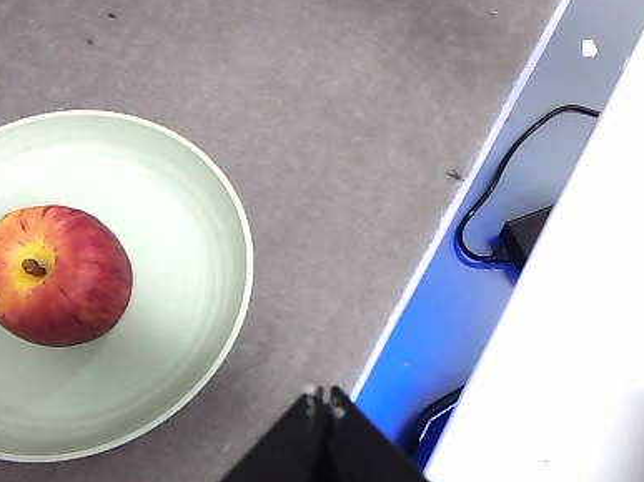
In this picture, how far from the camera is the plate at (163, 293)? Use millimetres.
roughly 416mm
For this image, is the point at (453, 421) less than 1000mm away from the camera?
yep
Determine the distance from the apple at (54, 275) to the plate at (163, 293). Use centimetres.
roughly 6.5cm
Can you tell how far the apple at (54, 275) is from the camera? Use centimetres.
roughly 37.0cm
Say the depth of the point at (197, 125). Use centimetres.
roughly 47.0cm
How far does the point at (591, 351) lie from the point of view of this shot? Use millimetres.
roughly 411mm
